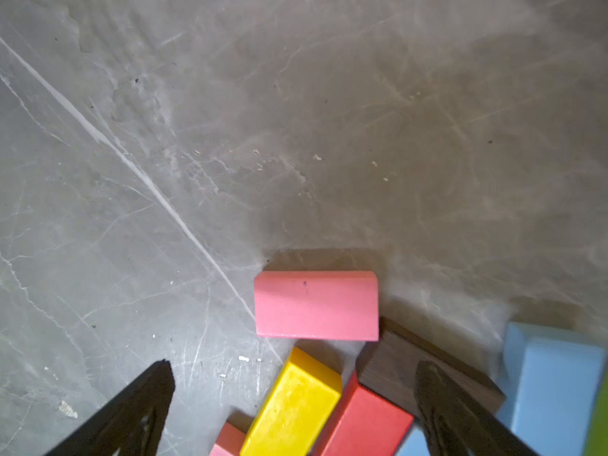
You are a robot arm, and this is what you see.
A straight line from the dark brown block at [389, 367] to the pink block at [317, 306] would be 4.4 cm long.
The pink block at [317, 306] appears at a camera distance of 12.9 cm.
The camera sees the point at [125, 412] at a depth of 6.8 cm.
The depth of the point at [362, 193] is 13.7 cm.
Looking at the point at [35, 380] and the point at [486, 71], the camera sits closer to the point at [486, 71].
